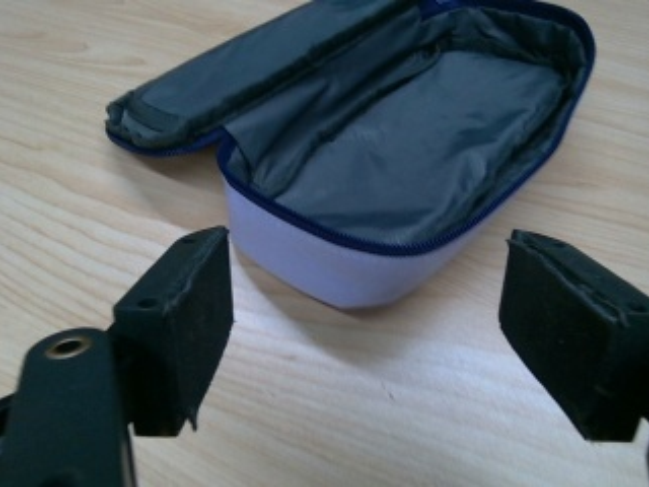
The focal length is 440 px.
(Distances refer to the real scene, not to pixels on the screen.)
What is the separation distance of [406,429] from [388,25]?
8.72 inches

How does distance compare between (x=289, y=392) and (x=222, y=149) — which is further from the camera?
(x=222, y=149)

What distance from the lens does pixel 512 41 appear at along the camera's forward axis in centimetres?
27.4

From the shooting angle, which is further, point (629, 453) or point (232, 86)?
point (232, 86)

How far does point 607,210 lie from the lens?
0.22 metres

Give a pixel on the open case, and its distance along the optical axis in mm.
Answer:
[378, 143], 245 mm

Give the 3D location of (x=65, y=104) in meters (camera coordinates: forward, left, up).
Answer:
(0.280, 0.164, 0.088)

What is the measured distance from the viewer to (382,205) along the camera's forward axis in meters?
0.21

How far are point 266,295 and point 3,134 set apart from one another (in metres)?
0.20

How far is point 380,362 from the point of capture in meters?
0.18

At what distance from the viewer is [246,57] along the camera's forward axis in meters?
0.24

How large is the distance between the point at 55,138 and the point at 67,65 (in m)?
0.08

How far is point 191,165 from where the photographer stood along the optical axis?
0.25 m

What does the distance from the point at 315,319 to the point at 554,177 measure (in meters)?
0.15

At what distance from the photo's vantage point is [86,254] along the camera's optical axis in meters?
0.21

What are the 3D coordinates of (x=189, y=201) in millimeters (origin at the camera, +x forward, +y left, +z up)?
(232, 70, 22)

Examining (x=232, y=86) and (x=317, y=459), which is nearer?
(x=317, y=459)

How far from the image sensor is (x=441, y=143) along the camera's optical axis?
24.2cm
